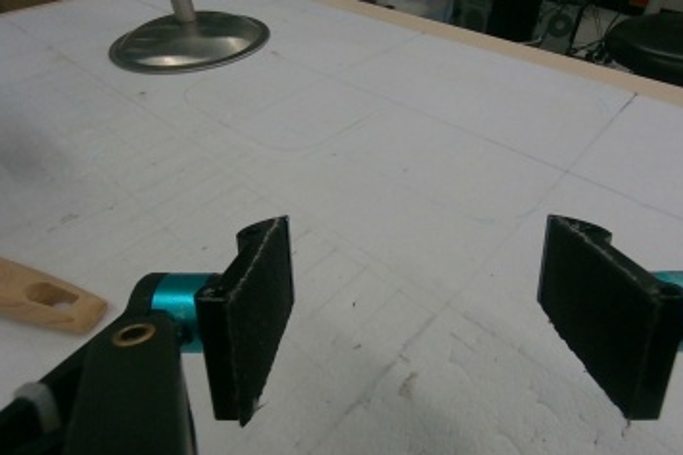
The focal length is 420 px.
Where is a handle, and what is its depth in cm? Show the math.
Pixel: (10, 290)
Endpoints: (23, 322), (39, 270)
Apparent size = sqrt((39 - 23)**2 + (322 - 270)**2) = 54 px
Real size ~ 2.1 cm
Depth = focal length * real size / apparent size = 420 * 2.1 / 54 = 16.3 cm
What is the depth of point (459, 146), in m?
0.26
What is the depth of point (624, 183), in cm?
23.3
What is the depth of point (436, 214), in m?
0.22
